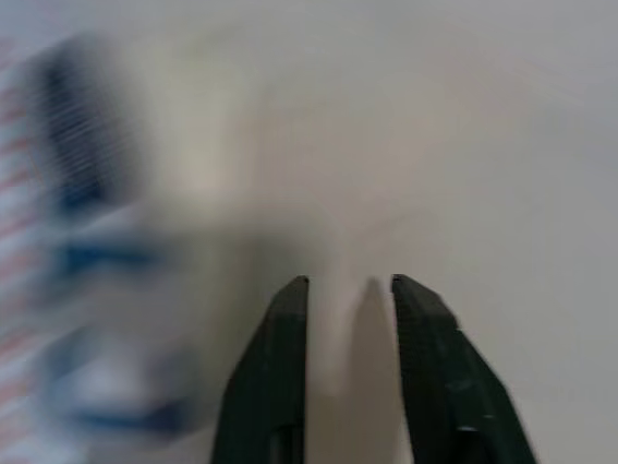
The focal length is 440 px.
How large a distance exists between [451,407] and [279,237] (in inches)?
2.47

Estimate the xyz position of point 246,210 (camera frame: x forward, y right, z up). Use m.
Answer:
(0.118, -0.017, 0.006)

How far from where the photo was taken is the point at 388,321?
110 mm

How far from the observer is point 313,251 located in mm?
116

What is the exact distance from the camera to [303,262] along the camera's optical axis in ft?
0.378

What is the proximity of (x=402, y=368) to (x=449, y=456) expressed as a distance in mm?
22

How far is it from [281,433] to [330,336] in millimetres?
46

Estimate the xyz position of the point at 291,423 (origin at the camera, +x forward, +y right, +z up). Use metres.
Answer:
(0.066, -0.003, -0.029)

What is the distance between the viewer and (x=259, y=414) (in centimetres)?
6.6

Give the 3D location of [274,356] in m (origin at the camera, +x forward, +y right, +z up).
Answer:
(0.074, -0.006, -0.021)

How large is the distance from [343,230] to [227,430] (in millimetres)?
63

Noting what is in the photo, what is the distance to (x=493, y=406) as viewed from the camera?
2.68 inches

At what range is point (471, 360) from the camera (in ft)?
0.244

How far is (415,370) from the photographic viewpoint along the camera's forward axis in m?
0.081

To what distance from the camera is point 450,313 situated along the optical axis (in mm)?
86

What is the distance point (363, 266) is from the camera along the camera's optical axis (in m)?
0.114
